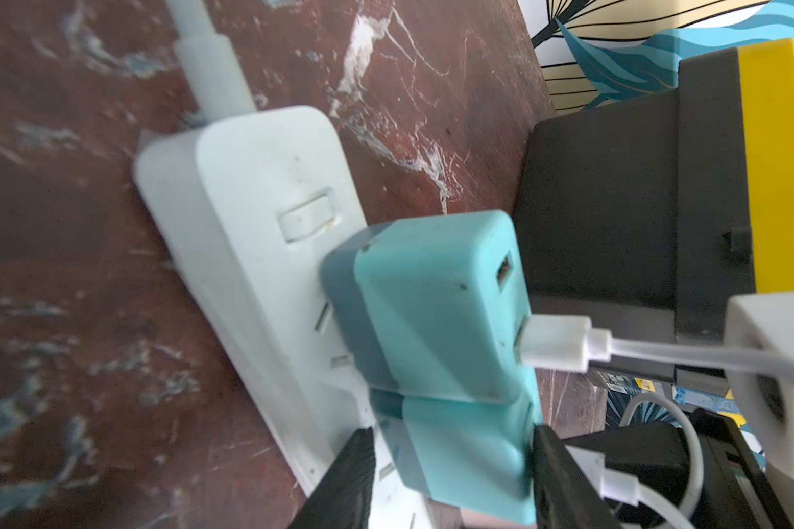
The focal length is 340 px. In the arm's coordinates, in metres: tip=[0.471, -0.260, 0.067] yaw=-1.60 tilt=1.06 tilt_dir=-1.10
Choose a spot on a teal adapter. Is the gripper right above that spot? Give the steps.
Teal adapter: at (470, 471)
Where the gripper would land: (449, 440)
Error right in the picture ~ -0.001 m
Error up in the picture ~ -0.006 m
Picture right, in the arm's axes = (cos(yaw), sin(yaw)) = (cos(-1.60), sin(-1.60)) = (-0.029, -1.000)
Picture up, in the arm's axes = (-sin(yaw), cos(yaw)) = (1.000, -0.029)
Move = error right * picture right + error up * picture up = -0.001 * (-0.029, -1.000) + (-0.006) * (1.000, -0.029) = (-0.006, 0.001) m
Target = tip + move = (0.471, -0.260) + (-0.006, 0.001) = (0.465, -0.259) m
Length of the move = sqrt((-0.006)**2 + 0.001**2) = 0.006 m
Lined up (within 0.02 m)? 0.006 < 0.02, so yes
